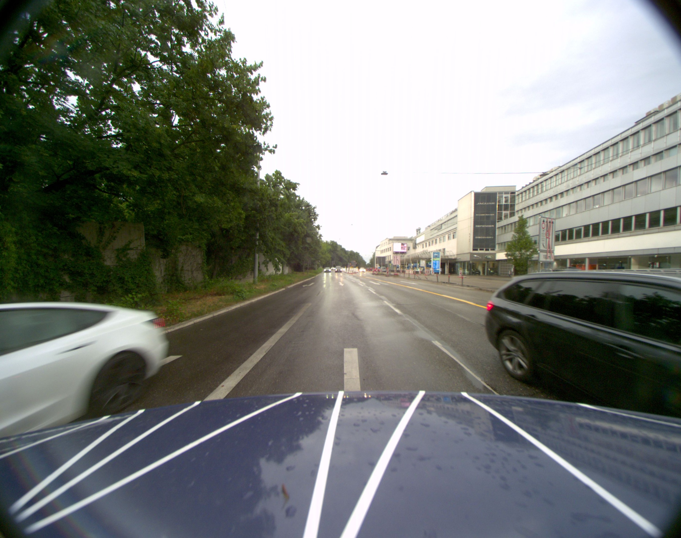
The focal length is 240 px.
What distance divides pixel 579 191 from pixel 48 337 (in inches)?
2099

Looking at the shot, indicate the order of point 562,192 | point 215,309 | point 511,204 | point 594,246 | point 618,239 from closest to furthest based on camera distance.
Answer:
point 215,309, point 618,239, point 594,246, point 562,192, point 511,204

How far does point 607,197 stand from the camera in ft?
92.6

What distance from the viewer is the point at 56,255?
7035 mm

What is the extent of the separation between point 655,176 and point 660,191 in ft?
7.20

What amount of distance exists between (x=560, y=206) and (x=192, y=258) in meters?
46.3

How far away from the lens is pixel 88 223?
22.3 feet

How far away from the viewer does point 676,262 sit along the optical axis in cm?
2405

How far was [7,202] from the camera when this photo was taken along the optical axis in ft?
18.6

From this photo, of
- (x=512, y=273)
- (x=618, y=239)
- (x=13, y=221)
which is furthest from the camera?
(x=512, y=273)

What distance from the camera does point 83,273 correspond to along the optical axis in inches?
288

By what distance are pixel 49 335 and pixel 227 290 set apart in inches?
394

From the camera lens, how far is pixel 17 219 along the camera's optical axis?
591 centimetres

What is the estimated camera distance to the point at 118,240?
840cm

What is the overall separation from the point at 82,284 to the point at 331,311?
8.04 meters

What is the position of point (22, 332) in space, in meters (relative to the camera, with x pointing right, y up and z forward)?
(-3.11, -0.59, 2.32)

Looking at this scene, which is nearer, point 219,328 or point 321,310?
point 219,328

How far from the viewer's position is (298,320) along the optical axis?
7947 mm

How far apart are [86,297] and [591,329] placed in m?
11.9

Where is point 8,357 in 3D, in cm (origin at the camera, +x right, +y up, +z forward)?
(-372, -96, 267)

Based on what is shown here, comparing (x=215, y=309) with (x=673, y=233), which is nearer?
(x=215, y=309)

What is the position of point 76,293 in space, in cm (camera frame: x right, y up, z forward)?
(-829, -69, 747)

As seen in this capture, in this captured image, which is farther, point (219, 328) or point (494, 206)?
point (494, 206)
